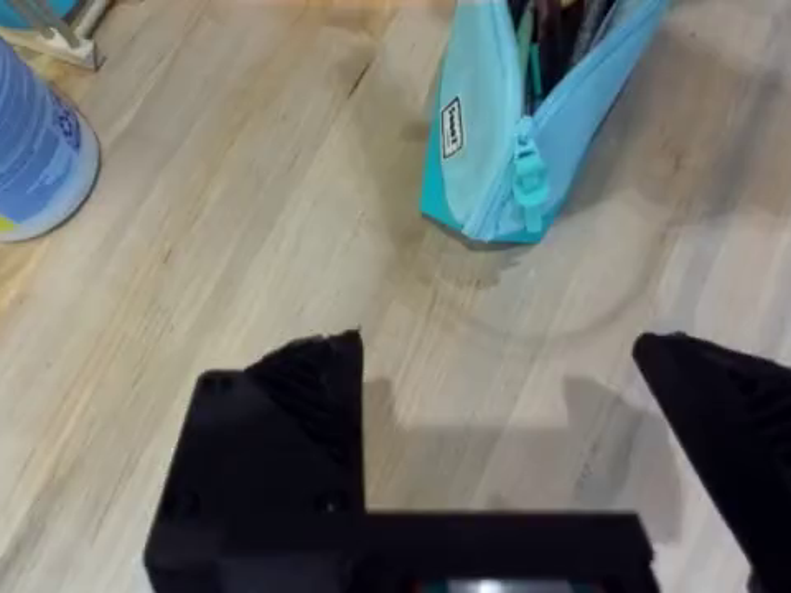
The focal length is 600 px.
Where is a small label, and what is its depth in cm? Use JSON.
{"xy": [452, 126], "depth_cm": 34.2}
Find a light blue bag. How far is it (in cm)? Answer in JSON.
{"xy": [506, 155], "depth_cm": 29.5}
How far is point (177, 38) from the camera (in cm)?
44.3
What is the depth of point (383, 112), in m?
0.403
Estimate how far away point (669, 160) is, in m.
0.368
